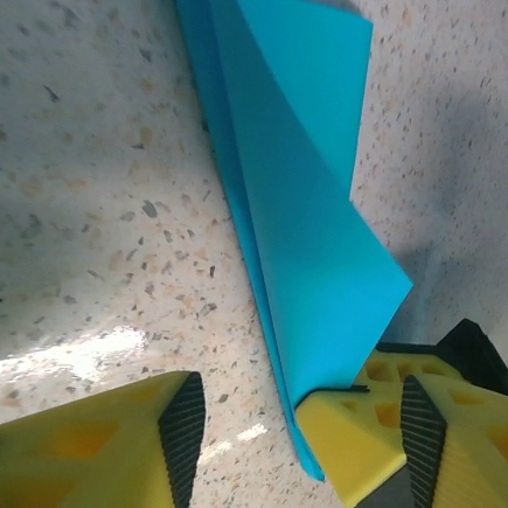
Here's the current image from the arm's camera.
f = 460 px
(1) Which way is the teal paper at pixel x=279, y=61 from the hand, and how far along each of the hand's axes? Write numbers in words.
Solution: Left: one centimetre, up: six centimetres, forward: seven centimetres.
